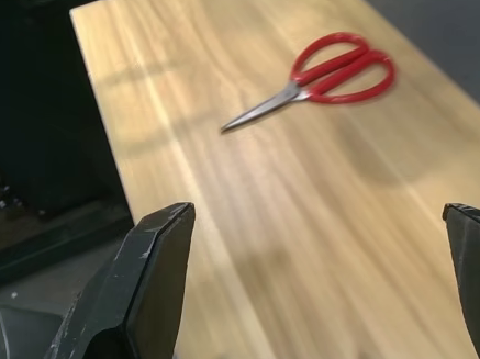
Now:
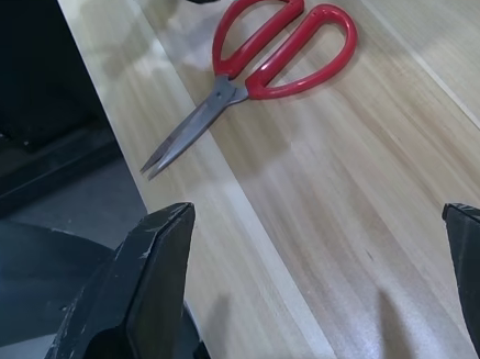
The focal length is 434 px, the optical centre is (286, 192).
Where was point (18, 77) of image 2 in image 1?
[43, 153]
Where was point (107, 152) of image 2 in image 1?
[117, 227]
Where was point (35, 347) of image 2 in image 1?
out of view
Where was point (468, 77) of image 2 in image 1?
hidden
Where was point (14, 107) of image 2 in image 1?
[36, 179]
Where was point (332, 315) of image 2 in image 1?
out of view
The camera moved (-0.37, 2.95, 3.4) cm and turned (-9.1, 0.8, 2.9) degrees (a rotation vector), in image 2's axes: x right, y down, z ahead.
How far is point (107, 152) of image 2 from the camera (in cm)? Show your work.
In image 1: (117, 227)
Lens distortion: small
With the camera's turn undone = (117, 227) rotated by (9.1, -0.8, -2.9) degrees = (111, 167)
Shift in y = 167 - 152 = 15 px
Pixels from centre = 167 - 192 = -25 px
Depth = (focal length * move down - pixels from centre * move ahead) / shift = (434 * 2.95 - (-25) * 3.4) / 15 = (1280.3 - (-85)) / 15 = 1365.3 / 15 = 91.0 cm
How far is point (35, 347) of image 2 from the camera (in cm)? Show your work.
In image 1: out of view, so can't triangulate
Estimated depth ≈ 87.3 cm
